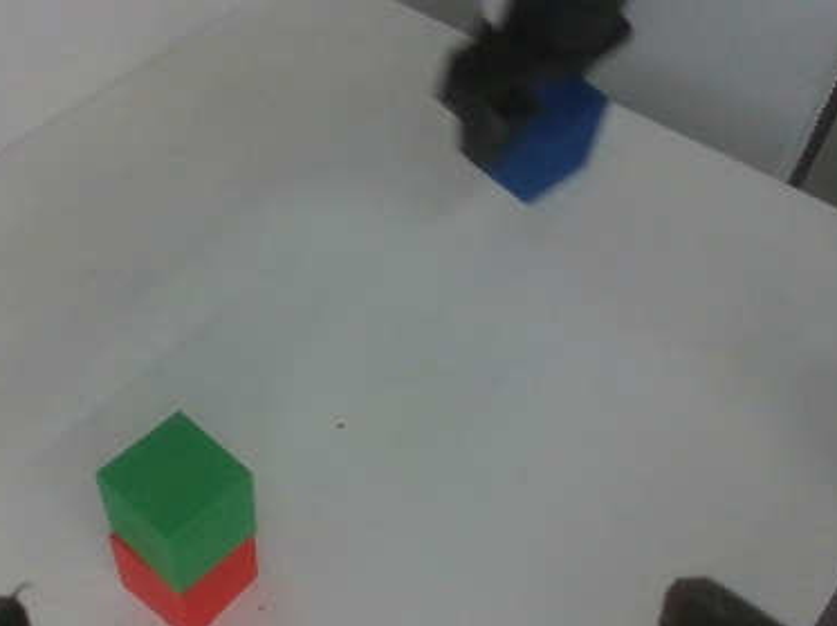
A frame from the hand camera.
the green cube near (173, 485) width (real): 6 centimeters
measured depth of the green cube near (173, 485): 44 centimeters
